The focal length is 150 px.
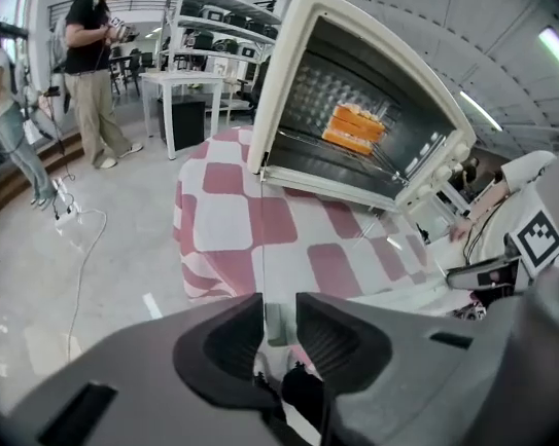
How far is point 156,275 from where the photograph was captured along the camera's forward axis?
2.345 ft

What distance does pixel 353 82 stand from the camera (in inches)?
11.46

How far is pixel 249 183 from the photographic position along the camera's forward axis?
0.252 metres

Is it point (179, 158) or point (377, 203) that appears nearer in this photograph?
point (377, 203)

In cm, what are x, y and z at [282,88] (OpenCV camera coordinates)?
(0.4, -15.4, 14.4)

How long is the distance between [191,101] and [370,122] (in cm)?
172.1

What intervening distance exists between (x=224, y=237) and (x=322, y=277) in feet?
0.431

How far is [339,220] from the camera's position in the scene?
0.869 ft

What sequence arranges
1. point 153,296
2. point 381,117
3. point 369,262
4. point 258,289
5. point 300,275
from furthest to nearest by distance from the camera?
point 153,296 > point 381,117 > point 369,262 > point 300,275 > point 258,289

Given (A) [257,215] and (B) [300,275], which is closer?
(B) [300,275]

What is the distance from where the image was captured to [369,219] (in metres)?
0.299

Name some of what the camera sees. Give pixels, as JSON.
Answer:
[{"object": "pale door handle", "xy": [278, 322]}]

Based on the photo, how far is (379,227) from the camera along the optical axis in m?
0.293

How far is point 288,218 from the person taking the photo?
0.231m

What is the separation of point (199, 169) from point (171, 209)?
3.246 feet

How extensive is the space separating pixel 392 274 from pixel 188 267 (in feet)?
1.013

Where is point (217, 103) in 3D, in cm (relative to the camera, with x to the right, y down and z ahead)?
(-60.2, -116.8, 121.9)

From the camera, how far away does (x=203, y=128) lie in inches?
56.47
